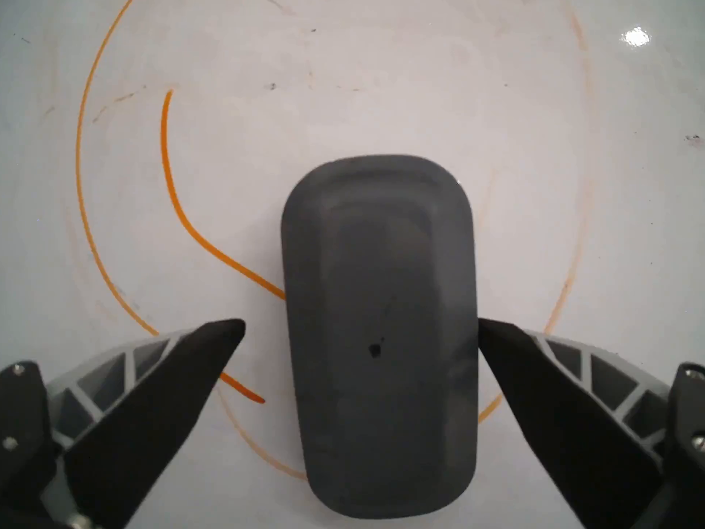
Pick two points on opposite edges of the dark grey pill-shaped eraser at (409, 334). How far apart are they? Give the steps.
Actual span ~ 5.9 cm
Edges: (289, 342), (478, 330)
Span in pixels = sqrt((478 - 289)**2 + (342 - 330)**2) = 189 px
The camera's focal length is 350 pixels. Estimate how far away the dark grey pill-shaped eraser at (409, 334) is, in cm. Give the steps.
Distance from the camera = focal length * actual span / span in pixels = 350 * 5.9 / 189 = 10.9 cm
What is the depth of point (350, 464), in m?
0.111
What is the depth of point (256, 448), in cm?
13.6
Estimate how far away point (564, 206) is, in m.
0.128
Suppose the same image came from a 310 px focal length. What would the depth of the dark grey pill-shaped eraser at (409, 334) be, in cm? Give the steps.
Distance from the camera = focal length * actual span / span in pixels = 310 * 5.9 / 189 = 9.7 cm
